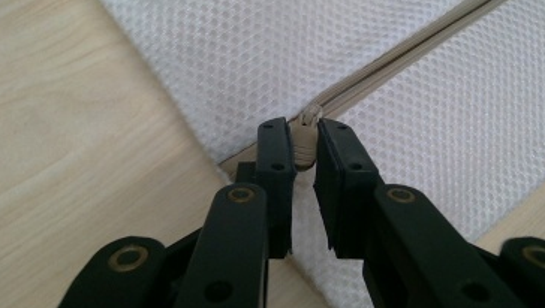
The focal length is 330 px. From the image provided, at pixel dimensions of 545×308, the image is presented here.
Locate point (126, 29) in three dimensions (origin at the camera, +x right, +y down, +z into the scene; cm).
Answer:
(-5.8, -5.0, 13.0)

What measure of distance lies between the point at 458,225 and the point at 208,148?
11.1 cm

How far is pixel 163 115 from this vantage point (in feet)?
0.421

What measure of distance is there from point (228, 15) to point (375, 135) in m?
0.080

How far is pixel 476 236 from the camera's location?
0.139m

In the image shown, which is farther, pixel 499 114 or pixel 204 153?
pixel 499 114

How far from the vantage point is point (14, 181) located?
4.67 inches

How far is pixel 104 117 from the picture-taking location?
0.125 metres

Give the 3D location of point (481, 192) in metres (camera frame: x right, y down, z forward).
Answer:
(0.093, 0.017, 0.142)

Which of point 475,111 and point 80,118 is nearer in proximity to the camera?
point 80,118

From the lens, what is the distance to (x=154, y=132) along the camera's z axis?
0.127m

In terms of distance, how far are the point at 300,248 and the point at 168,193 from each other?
2.13 inches

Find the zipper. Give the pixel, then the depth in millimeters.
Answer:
[425,38], 149 millimeters

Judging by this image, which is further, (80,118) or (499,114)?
(499,114)

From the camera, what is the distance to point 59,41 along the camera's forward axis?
127 mm

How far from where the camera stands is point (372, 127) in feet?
0.451

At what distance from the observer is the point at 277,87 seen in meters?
0.135

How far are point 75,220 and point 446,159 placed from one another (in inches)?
6.00
